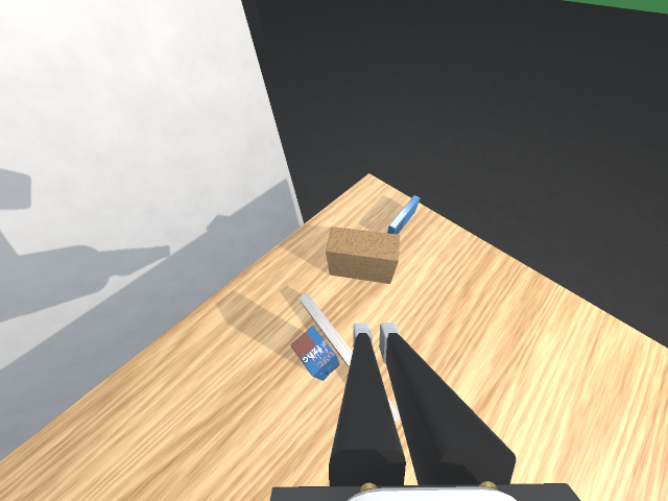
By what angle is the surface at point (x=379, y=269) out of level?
Approx. 90 deg.
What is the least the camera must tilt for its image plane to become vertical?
Approx. 58 deg.
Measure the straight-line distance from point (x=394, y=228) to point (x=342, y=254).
Approx. 9.9 centimetres.
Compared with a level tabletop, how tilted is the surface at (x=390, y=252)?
Approx. 0 deg.
